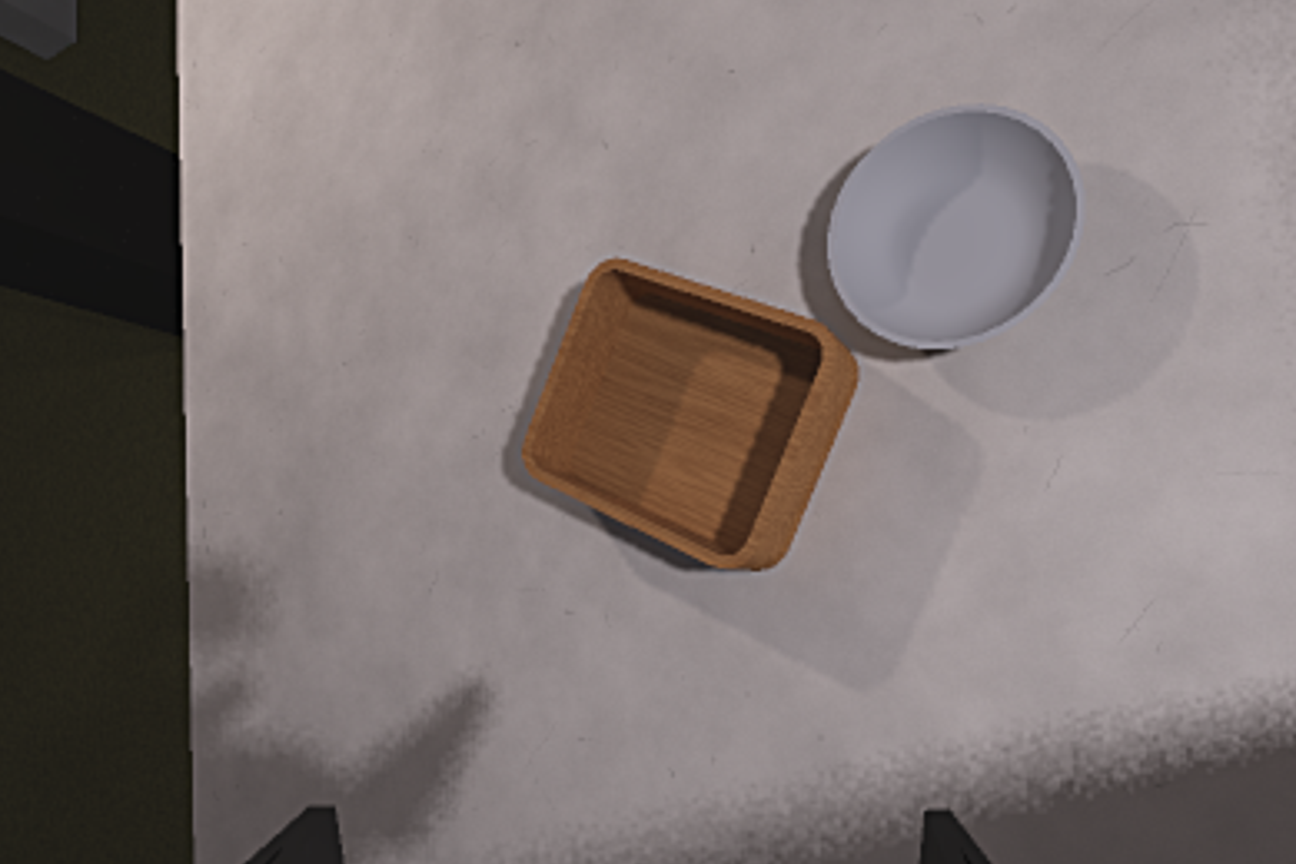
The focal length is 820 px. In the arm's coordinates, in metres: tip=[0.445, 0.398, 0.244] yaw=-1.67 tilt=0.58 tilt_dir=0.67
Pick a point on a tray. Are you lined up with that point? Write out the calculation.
Tray: pixel (689, 413)
Spot straight below the gripper: (946, 673)
Offset right in the image ≈ -0.112 m
Offset up in the image ≈ 0.112 m
Image right, in the arm's axes = (cos(yaw), sin(yaw)) = (cos(-1.67), sin(-1.67)) = (-0.099, -0.995)
Image up, in the arm's axes = (-sin(yaw), cos(yaw)) = (0.995, -0.099)
Move = offset right · image right + offset up · image up = -0.112 · (-0.099, -0.995) + 0.112 · (0.995, -0.099) = (0.123, 0.100) m
New position = tip + move = (0.445, 0.398) + (0.123, 0.100) = (0.568, 0.498) m
Length of the move = √(0.123² + 0.100²) = 0.159 m
Lined up (within 0.02 m)? 0.159 ≥ 0.02, so no
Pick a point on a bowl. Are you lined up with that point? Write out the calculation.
Bowl: pixel (955, 227)
Spot straight below the gripper: (946, 673)
Offset right in the image ≈ 0.007 m
Offset up in the image ≈ 0.179 m
Image right, in the arm's axes = (cos(yaw), sin(yaw)) = (cos(-1.67), sin(-1.67)) = (-0.099, -0.995)
Image up, in the arm's axes = (-sin(yaw), cos(yaw)) = (0.995, -0.099)
Move = offset right · image right + offset up · image up = 0.007 · (-0.099, -0.995) + 0.179 · (0.995, -0.099) = (0.177, -0.025) m
New position = tip + move = (0.445, 0.398) + (0.177, -0.025) = (0.622, 0.373) m
Length of the move = √(0.177² + (-0.025)²) = 0.179 m
Lined up (within 0.02 m)? 0.179 ≥ 0.02, so no
